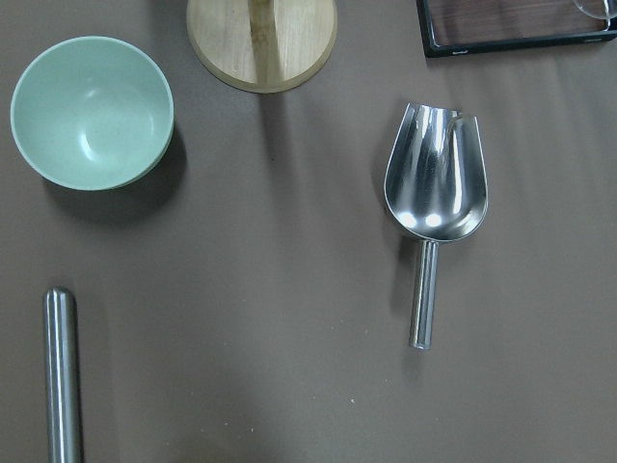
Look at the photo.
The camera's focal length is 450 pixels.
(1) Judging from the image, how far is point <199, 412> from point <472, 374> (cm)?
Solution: approx. 26.4 centimetres
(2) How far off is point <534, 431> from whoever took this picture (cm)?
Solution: approx. 43.3 centimetres
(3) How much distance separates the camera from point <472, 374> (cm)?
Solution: approx. 43.4 centimetres
